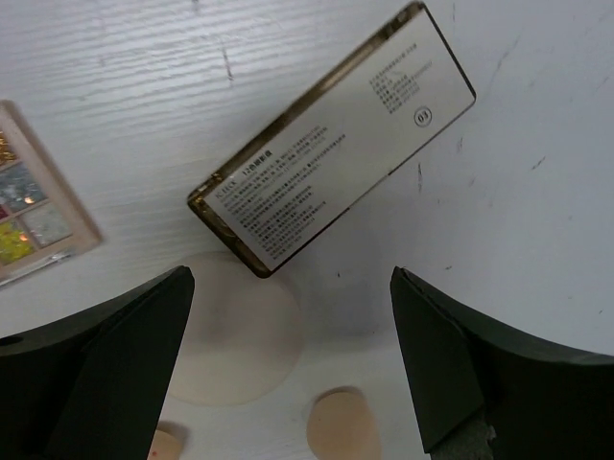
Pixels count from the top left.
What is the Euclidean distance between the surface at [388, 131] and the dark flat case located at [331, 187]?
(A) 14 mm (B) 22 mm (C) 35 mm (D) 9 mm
(C)
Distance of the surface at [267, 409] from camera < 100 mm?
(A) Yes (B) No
(B)
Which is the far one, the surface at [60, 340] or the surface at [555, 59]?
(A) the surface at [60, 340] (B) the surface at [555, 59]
(B)
